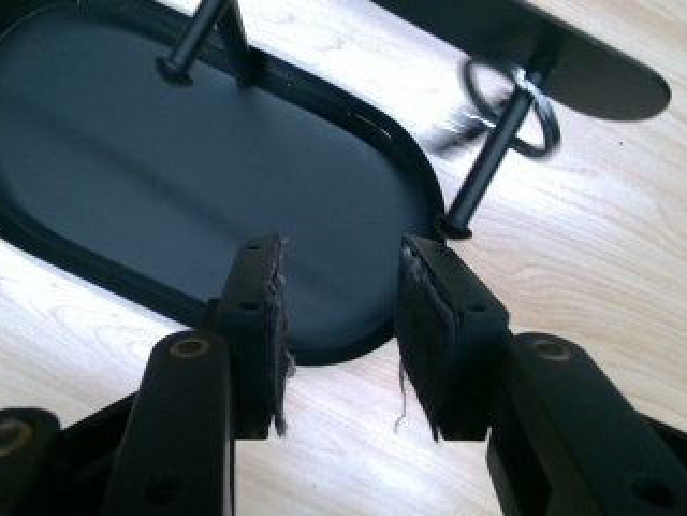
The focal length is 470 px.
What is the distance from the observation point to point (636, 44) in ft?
0.983

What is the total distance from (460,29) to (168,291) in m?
0.232

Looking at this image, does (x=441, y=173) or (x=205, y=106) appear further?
(x=441, y=173)

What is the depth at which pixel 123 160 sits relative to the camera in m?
0.271

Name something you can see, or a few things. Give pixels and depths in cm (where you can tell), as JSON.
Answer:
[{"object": "thin black peg", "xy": [497, 151], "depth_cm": 9.9}, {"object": "small metal ring", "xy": [507, 110]}]

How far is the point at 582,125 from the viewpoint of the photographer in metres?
0.301

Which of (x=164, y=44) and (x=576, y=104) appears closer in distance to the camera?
(x=576, y=104)

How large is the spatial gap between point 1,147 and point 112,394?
16.6 centimetres

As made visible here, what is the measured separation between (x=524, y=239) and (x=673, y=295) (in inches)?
4.11

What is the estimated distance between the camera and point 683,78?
305 millimetres

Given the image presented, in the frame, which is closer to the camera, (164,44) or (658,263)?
(164,44)

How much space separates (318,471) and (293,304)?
0.362ft

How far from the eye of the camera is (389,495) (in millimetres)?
305

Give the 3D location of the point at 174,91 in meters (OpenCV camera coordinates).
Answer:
(-0.101, -0.100, 0.271)

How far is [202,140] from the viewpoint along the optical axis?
0.275 m

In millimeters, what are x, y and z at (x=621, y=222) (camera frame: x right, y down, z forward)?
(174, -22, 308)

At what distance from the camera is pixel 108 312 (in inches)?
10.94

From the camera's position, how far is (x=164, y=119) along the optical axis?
272 millimetres
